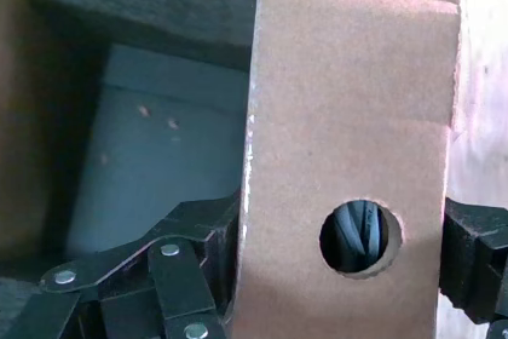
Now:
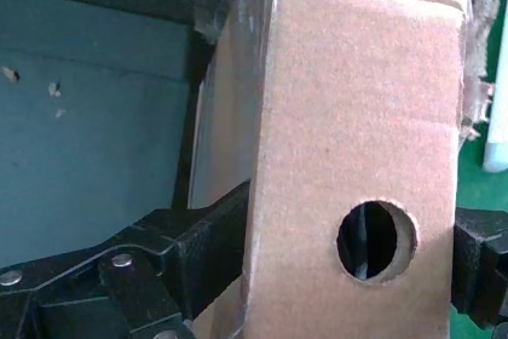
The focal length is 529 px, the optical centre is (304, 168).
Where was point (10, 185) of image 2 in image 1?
[137, 191]
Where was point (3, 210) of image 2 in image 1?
[131, 208]
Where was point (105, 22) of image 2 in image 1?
[212, 75]
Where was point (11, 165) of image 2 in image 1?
[139, 176]
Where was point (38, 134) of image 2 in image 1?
[159, 155]
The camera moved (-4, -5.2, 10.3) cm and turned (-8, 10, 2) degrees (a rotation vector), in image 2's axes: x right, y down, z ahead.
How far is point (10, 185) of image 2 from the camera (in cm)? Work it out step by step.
Match in image 1: (137, 191)
Lens distortion: small
Corrected for the turn = (137, 191) rotated by (8, -10, -2) degrees = (27, 124)
Disparity in y = 124 − 185 = -61 px
Pixels from centre = 124 − 168 = -44 px
Depth = (focal length × move down − pixels from centre × move ahead) / disparity = (529 × (-5.2) − (-44) × 10.3) / (-61) = (-2750.8 − (-453.2)) / (-61) = -2297.6 / (-61) = 37.7 cm
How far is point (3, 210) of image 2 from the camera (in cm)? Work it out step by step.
Match in image 1: (131, 208)
Lens distortion: small
Corrected for the turn = (131, 208) rotated by (8, -10, -2) degrees = (22, 142)
Disparity in y = 142 − 210 = -68 px
Pixels from centre = 142 − 168 = -26 px
Depth = (focal length × move down − pixels from centre × move ahead) / disparity = (529 × (-5.2) − (-26) × 10.3) / (-68) = (-2750.8 − (-267.8)) / (-68) = -2483 / (-68) = 36.5 cm
